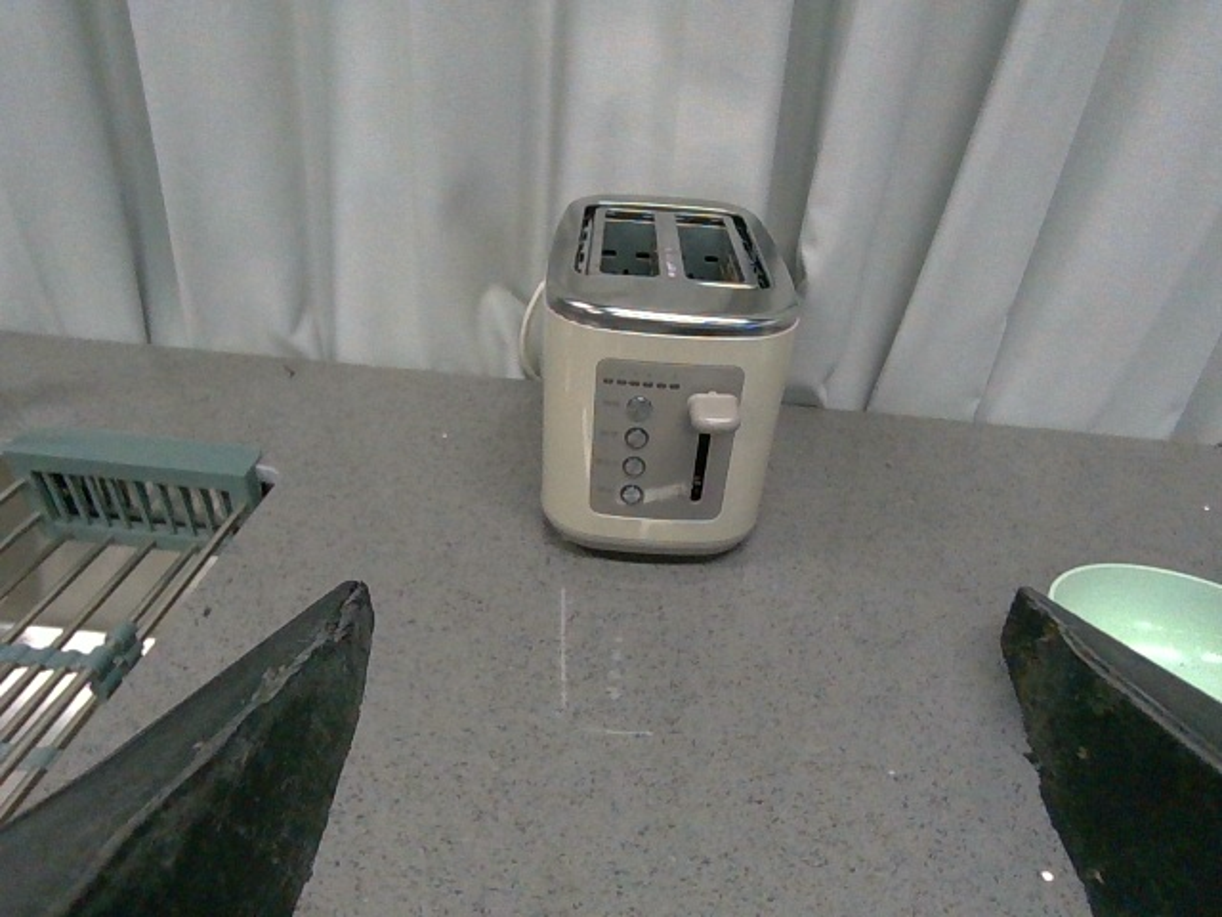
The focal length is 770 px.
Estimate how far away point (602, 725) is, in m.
0.405
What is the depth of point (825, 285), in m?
0.636
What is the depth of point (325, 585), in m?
0.485
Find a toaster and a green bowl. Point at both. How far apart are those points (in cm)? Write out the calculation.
Toaster: at (669, 291), depth ~ 43.2 cm
Green bowl: at (1165, 612), depth ~ 45.0 cm
Gap across the image ~ 35.1 cm
Depth gap = 45.0 - 43.2 = 1.8 cm
Straight-line distance = sqrt(gap across the image**2 + depth gap**2) = sqrt(35.1**2 + 1.8**2) = 35.1 cm
